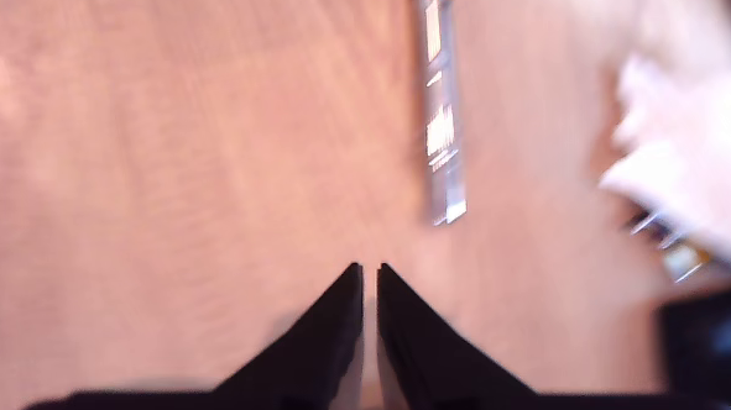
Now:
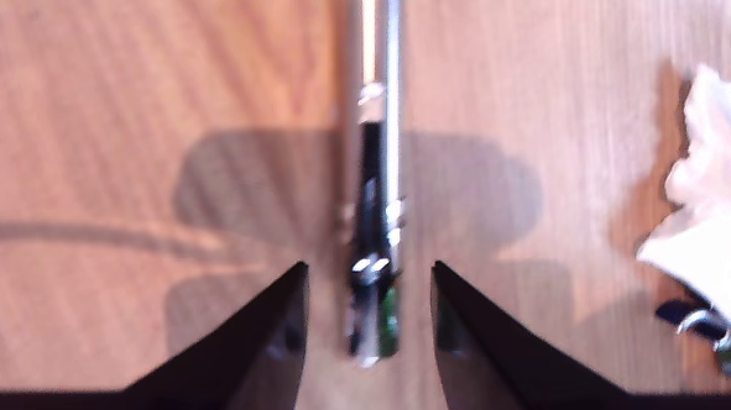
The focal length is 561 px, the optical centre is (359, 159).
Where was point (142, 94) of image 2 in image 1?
[314, 70]
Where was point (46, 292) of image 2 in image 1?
[263, 176]
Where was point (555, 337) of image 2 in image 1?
[555, 238]
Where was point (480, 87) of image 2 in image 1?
[493, 74]
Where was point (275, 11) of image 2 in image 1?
[380, 29]
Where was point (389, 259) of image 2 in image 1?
[450, 162]
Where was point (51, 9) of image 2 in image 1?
[272, 25]
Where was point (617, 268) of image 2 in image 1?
[588, 197]
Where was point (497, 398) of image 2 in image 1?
on the gripper
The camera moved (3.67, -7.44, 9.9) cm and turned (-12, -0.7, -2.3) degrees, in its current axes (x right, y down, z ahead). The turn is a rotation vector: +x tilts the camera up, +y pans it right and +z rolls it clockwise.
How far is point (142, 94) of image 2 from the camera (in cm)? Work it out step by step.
Same point in image 1: (314, 70)
Lens distortion: small
With the camera's turn undone = (314, 70) rotated by (12, 0.7, 2.3) degrees = (325, -58)
Parallax in x = 325 − 142 = 183 px
Pixels from centre = 325 − 359 = -34 px
Depth = (focal length × move right − pixels from centre × move ahead) ÷ parallax = (561 × 3.67 − (-34) × 9.9) ÷ 183 = (2058.87 − (-336.6)) ÷ 183 = 2395.47 ÷ 183 = 13.1 cm
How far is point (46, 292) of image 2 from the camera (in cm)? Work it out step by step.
Same point in image 1: (263, 176)
Lens distortion: small
With the camera's turn undone = (263, 176) rotated by (12, 0.7, 2.3) degrees = (270, 54)
Parallax in y = 54 − 292 = -238 px
Pixels from centre = 54 − 159 = -105 px
Depth = (focal length × move down − pixels from centre × move ahead) ÷ parallax = (561 × (-7.44) − (-105) × 9.9) ÷ (-238) = (-4173.84 − (-1039.5)) ÷ (-238) = -3134.34 ÷ (-238) = 13.2 cm
